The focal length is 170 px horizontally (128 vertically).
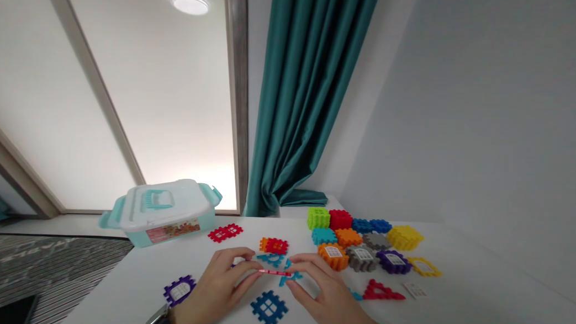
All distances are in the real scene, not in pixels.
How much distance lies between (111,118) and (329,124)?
1.232m

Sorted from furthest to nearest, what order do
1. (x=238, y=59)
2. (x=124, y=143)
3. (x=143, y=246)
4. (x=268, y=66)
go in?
(x=124, y=143), (x=238, y=59), (x=268, y=66), (x=143, y=246)

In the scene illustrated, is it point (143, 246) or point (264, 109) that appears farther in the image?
point (264, 109)

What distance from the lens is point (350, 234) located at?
0.450m

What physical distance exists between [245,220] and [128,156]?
45.41 inches

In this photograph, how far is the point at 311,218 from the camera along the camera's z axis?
0.486 metres

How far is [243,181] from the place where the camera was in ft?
3.728

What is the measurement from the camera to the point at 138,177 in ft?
3.720

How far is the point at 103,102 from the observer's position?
0.857m

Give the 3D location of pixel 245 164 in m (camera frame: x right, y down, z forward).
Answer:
(-0.275, 0.025, 1.094)

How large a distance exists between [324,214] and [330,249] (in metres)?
0.121

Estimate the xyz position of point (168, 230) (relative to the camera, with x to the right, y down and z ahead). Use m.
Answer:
(-0.296, 0.227, 0.371)

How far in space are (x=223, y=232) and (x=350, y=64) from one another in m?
0.924

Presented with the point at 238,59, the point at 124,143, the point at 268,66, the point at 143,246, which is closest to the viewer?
the point at 143,246

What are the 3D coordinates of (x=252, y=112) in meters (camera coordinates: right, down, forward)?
(-0.195, -0.349, 0.952)

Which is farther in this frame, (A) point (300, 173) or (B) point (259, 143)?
(A) point (300, 173)

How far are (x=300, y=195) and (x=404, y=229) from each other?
2.189 feet

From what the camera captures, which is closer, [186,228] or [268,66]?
[186,228]

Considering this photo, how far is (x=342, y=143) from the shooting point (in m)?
1.166

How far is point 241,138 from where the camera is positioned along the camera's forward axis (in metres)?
1.005

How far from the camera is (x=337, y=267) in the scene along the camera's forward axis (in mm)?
362

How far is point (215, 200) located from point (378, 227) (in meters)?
0.482

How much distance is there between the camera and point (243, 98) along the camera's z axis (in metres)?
0.909
